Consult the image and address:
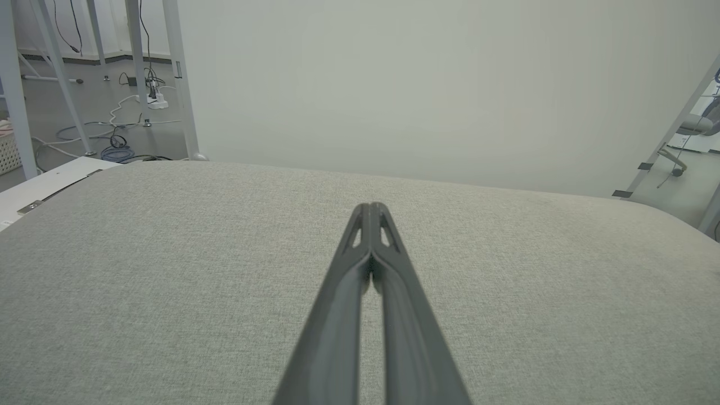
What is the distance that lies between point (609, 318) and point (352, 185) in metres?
0.33

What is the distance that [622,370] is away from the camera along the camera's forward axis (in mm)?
215

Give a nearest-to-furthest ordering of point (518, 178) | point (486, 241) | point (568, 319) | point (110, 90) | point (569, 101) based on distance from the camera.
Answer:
1. point (568, 319)
2. point (486, 241)
3. point (569, 101)
4. point (518, 178)
5. point (110, 90)

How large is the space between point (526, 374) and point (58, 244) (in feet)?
1.44

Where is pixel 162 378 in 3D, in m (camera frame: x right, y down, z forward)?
(-0.131, 0.123, 0.173)

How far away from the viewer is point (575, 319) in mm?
251

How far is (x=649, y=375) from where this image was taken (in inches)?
8.40

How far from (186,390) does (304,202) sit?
22.1cm

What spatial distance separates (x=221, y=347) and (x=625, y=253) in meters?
0.49

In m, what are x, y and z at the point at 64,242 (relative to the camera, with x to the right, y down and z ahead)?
(-0.294, 0.050, 0.257)

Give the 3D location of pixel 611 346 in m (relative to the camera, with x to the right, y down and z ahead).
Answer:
(0.225, 0.138, 0.232)

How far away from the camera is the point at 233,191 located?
36.1 cm

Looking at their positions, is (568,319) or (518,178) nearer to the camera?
(568,319)

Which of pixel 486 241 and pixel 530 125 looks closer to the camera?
pixel 486 241

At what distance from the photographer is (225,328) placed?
20.6cm

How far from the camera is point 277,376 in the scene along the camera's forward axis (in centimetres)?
18.5

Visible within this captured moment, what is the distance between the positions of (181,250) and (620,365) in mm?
407

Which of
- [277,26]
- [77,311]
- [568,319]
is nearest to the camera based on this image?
[77,311]

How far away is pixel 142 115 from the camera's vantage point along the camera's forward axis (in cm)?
150.8

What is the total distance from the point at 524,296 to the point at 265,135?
1.989 ft

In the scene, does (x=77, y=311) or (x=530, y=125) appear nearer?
(x=77, y=311)

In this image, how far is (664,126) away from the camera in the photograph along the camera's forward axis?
65.9cm

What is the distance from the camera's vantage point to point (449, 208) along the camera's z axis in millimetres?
389
